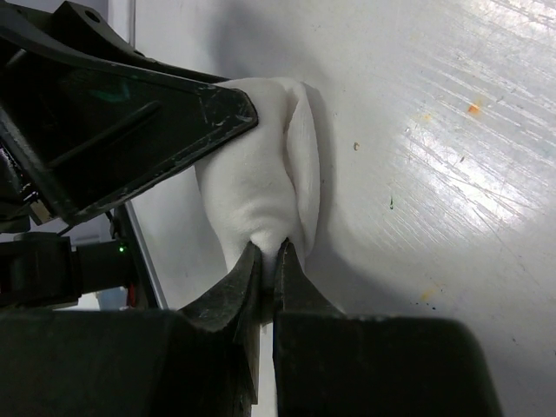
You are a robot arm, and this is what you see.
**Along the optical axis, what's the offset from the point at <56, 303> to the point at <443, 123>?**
-0.283 m

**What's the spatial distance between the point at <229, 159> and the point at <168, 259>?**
0.237 m

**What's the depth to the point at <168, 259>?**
0.339 m

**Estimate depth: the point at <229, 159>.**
0.134 m

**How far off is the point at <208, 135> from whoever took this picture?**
0.130 m

